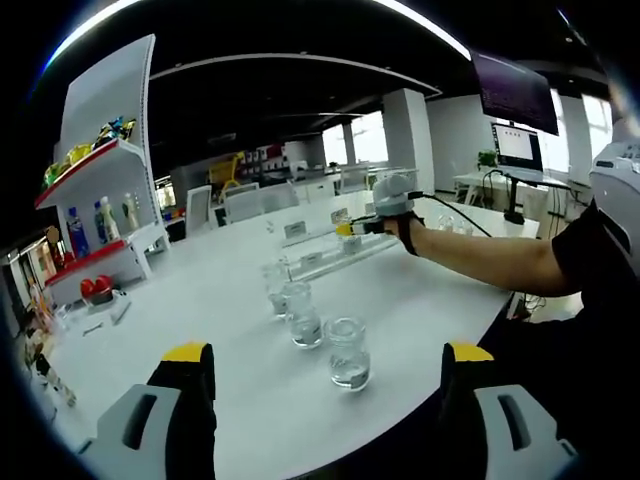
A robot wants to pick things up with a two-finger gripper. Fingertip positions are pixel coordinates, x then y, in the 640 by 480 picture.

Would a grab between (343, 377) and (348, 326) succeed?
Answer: Yes

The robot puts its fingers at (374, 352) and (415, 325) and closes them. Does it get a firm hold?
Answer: No

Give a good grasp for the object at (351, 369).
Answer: [[319, 355], [376, 347]]

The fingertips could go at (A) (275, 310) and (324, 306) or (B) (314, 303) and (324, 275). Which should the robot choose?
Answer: A

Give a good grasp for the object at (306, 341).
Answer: [[280, 322], [319, 293]]

